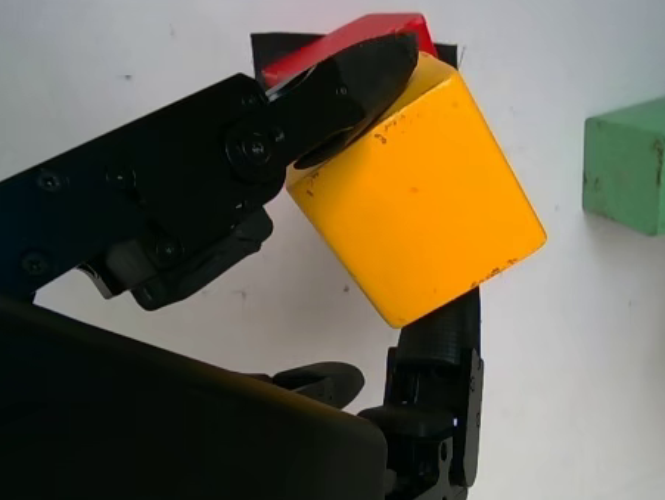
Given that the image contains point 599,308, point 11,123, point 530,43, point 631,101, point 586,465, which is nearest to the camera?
point 11,123

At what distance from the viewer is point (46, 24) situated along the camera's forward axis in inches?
7.55

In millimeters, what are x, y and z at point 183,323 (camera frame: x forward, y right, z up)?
(245, -63, -32)

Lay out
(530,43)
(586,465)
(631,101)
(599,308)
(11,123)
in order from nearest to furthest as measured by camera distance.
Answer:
(11,123) → (530,43) → (631,101) → (599,308) → (586,465)

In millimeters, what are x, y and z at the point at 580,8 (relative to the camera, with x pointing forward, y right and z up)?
(252, 106, 103)

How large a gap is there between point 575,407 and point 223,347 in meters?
0.23

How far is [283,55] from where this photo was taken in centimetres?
21.9

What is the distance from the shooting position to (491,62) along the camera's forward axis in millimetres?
248

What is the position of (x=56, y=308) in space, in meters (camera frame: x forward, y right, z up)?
(0.225, -0.108, -0.023)

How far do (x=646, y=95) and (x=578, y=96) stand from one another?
0.130ft

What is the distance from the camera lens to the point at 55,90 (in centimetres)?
19.9

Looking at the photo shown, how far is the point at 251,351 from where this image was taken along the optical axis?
0.857 ft

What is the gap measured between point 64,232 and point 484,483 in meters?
0.34

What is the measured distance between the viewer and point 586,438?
364 millimetres

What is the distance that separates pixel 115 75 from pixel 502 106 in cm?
15.8

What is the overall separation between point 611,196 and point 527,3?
95 mm

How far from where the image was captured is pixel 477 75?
248mm

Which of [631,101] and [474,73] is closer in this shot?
[474,73]

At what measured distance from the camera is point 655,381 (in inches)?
14.38

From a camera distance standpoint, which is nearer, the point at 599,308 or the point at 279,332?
the point at 279,332

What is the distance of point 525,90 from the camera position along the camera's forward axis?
258mm

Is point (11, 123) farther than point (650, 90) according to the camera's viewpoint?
No

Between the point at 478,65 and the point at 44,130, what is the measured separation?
0.558 feet
